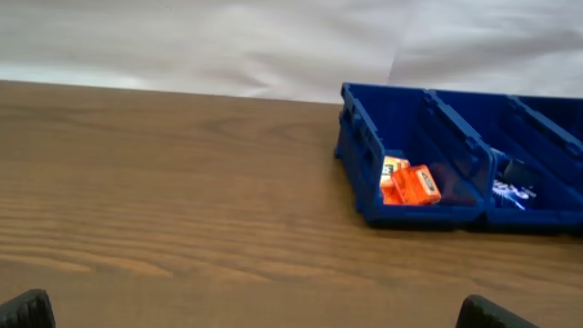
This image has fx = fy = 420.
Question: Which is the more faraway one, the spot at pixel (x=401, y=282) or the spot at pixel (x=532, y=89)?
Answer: the spot at pixel (x=532, y=89)

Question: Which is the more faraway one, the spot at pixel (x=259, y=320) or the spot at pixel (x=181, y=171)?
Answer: the spot at pixel (x=181, y=171)

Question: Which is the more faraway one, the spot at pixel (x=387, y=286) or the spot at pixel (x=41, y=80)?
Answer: the spot at pixel (x=41, y=80)

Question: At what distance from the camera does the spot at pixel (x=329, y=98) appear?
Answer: 630 mm

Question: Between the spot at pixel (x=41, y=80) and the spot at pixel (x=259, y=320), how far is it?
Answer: 507 mm

